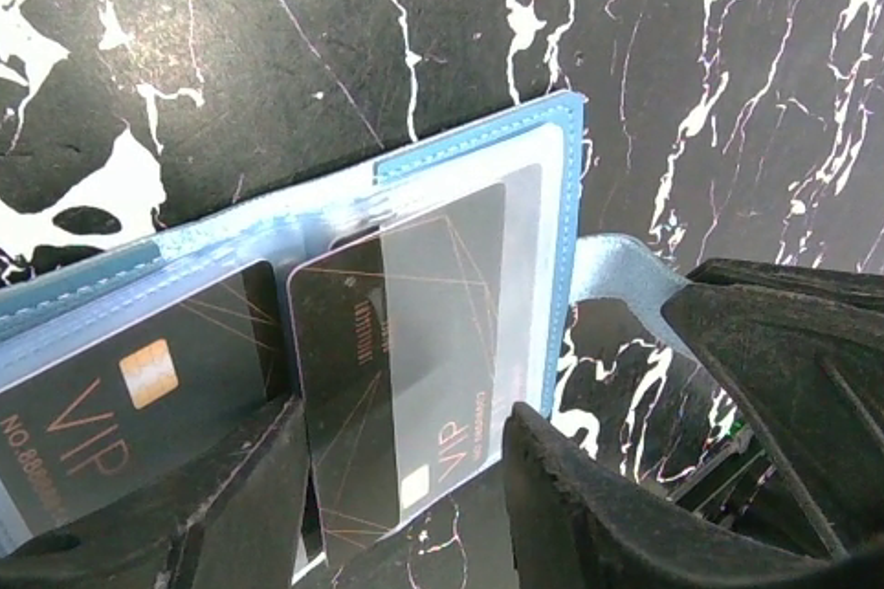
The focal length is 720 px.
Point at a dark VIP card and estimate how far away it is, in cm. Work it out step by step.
Location: (120, 413)
Endpoints: (0, 476), (281, 329)
Span in the image = √((281 − 0)² + (476 − 329)²) = 317 px
Actual span ≈ 5.1 cm
Distance = focal length × actual span / span in the image = 720 × 5.1 / 317 = 11.6 cm
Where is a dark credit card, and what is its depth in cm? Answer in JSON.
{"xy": [393, 309], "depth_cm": 14.6}
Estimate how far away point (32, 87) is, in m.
0.098
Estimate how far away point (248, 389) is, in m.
0.135
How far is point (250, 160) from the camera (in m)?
0.124
